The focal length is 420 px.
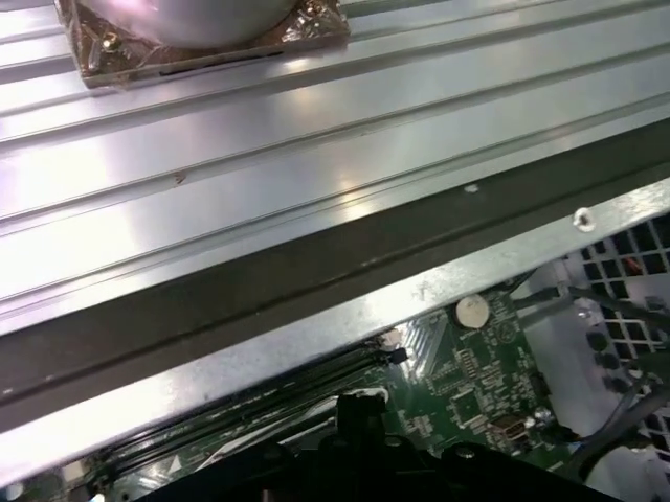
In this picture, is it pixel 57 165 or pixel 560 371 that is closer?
pixel 57 165

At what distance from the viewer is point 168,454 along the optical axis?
0.619ft

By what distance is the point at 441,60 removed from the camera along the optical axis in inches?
11.02

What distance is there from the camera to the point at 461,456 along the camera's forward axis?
4.14 inches

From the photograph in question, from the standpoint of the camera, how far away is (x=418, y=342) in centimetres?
22.5

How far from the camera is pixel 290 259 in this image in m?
0.063

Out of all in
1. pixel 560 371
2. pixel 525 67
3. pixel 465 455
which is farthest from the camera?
pixel 525 67

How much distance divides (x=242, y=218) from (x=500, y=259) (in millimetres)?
172

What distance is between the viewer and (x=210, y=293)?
0.060 m

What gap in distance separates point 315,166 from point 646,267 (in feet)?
0.628

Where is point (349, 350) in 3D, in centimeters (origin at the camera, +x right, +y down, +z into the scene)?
(0.8, 4.9, 21.2)

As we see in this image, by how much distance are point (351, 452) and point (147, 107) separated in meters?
0.216

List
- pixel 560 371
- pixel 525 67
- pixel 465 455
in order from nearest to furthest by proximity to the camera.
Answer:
pixel 465 455, pixel 560 371, pixel 525 67

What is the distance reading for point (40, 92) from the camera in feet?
0.726

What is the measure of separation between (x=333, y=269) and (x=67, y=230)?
19.4 centimetres

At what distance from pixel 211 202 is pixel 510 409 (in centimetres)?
20.2

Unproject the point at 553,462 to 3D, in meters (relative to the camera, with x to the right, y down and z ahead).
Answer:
(0.126, 0.118, 0.235)

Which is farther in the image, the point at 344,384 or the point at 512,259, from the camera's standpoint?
the point at 344,384

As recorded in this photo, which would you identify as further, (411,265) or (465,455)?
(465,455)

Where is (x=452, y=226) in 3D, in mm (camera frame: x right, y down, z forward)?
(21, -5, 71)

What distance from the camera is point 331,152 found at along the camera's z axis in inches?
9.54

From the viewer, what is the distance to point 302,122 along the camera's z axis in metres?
0.250

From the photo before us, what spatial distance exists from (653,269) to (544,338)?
71 millimetres
